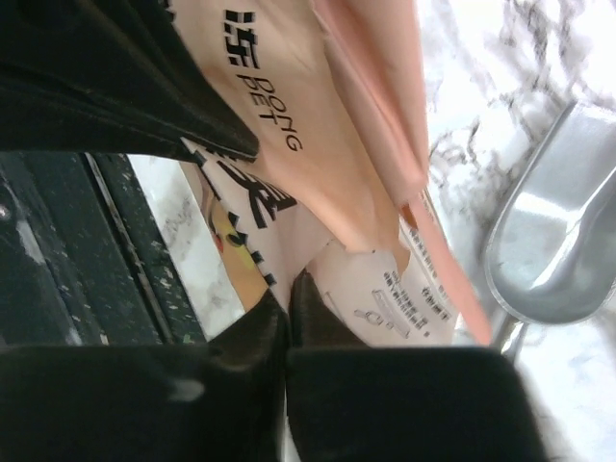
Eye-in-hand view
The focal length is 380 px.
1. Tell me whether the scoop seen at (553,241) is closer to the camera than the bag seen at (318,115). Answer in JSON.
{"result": false}
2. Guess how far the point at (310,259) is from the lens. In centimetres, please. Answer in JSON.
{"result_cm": 12.5}
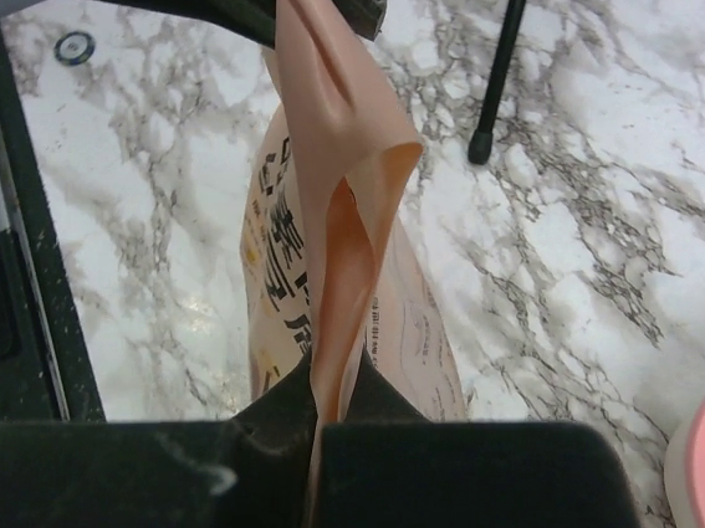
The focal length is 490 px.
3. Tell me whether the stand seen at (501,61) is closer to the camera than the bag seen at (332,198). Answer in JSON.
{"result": false}
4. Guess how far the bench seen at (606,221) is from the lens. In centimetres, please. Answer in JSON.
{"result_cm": 36.6}
